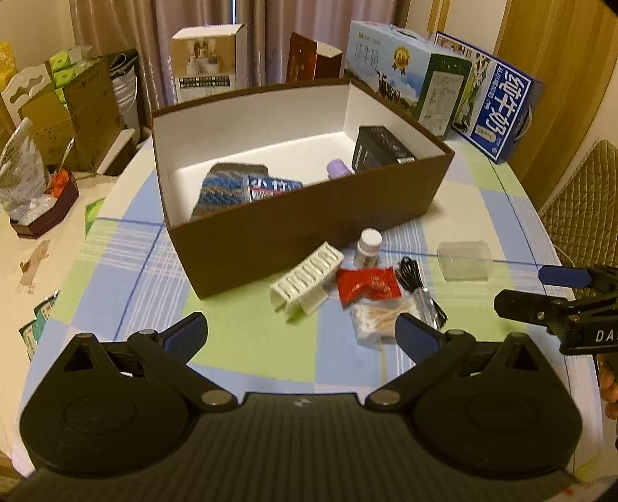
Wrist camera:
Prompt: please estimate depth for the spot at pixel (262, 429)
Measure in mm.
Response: Looks like 50 mm.

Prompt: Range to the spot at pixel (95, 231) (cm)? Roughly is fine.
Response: 35 cm from the camera.

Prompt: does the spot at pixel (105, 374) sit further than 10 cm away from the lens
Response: nope

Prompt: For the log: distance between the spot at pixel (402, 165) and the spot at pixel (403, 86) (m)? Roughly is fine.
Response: My estimate is 0.30 m.

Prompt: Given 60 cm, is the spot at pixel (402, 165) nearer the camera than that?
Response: yep

